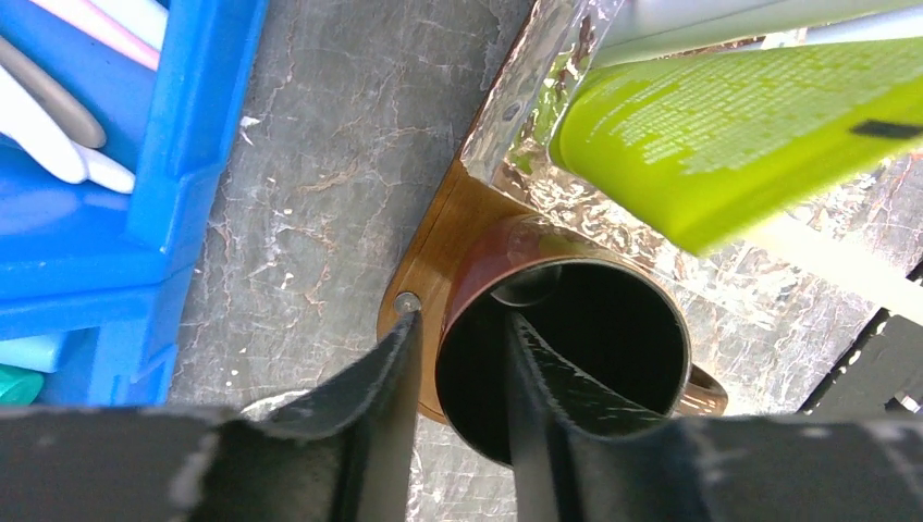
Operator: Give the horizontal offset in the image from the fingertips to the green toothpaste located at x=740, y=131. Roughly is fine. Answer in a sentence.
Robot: Measured sideways from the fingers, the position of the green toothpaste located at x=740, y=131 is 4 cm to the right.
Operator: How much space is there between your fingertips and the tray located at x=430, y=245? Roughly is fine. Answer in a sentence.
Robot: The straight-line distance between the gripper tips and the tray located at x=430, y=245 is 6 cm.
